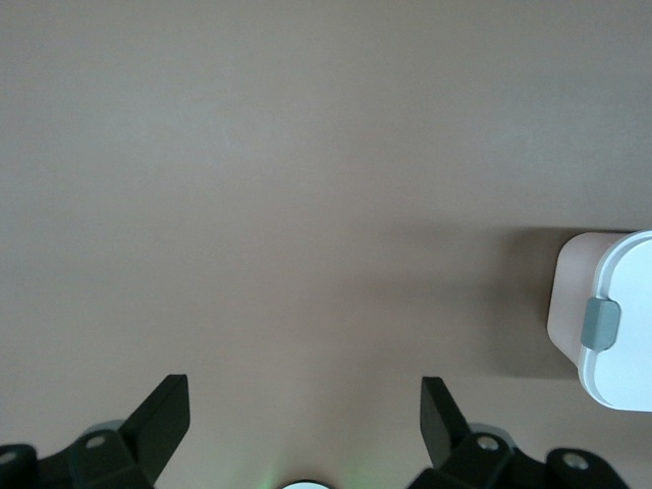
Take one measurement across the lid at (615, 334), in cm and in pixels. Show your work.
Real span ≈ 21.7 cm
Edge pixels: (615, 242), (615, 408)
Apparent span = 408 - 242 = 166 px
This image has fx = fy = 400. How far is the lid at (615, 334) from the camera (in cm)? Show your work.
Distance from the camera = focal length · real span / apparent span = 400 · 21.7 / 166 = 52.3 cm
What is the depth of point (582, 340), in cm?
50.1
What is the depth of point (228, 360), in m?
0.665
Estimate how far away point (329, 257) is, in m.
0.632
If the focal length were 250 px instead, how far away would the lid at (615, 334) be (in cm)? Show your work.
Distance from the camera = focal length · real span / apparent span = 250 · 21.7 / 166 = 32.7 cm
